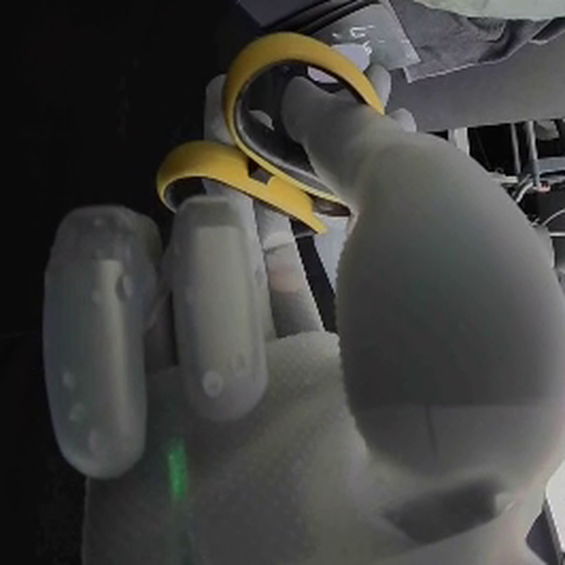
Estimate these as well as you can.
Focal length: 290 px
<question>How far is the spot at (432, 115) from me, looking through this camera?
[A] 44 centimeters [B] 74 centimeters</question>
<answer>A</answer>
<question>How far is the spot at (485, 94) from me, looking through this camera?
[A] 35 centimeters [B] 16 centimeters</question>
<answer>A</answer>
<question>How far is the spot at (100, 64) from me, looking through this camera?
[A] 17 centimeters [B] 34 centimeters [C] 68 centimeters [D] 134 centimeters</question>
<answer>B</answer>
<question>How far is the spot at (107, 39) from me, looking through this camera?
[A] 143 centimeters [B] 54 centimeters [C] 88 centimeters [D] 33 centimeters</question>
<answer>D</answer>
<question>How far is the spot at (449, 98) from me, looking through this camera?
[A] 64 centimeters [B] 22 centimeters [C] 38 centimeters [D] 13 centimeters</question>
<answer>C</answer>
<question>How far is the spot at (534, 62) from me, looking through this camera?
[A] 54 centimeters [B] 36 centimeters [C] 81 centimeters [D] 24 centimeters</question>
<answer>D</answer>
